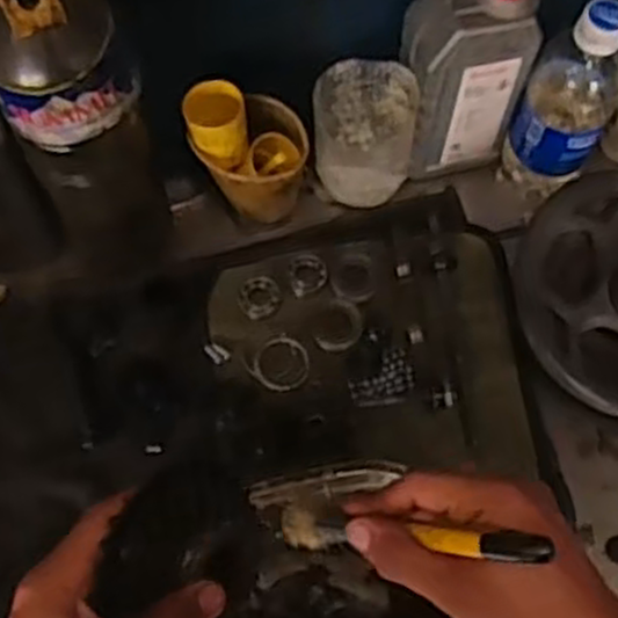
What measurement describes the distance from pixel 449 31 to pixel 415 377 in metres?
0.226

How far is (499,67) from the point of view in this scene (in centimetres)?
63.3

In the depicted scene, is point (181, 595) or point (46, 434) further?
point (46, 434)

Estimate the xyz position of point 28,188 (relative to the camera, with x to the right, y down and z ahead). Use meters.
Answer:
(-0.179, -0.075, 0.609)

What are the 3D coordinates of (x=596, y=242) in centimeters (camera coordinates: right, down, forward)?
(20.7, -4.6, 66.1)

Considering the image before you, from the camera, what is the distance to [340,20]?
2.171ft

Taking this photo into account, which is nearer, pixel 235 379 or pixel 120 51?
pixel 120 51

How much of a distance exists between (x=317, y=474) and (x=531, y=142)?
0.941 feet

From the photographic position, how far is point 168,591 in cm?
43.6

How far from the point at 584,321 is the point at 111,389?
33.5 cm

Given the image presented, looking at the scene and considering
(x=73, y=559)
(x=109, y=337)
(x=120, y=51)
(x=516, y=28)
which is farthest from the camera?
(x=109, y=337)

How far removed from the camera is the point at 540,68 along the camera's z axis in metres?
0.637

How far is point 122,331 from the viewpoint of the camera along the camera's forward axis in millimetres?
665

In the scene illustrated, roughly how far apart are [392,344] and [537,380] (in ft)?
0.349

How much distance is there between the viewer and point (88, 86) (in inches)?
19.45

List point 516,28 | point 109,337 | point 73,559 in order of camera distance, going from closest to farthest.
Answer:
point 73,559 < point 516,28 < point 109,337

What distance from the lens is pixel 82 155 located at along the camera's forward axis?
0.563m

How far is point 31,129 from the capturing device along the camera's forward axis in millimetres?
517

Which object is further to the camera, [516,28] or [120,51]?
[516,28]

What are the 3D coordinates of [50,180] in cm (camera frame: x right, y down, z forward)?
(-15.8, -7.6, 58.2)

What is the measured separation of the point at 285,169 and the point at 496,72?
0.512 feet

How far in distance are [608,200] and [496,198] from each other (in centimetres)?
9.4

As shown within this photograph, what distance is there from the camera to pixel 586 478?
0.615m
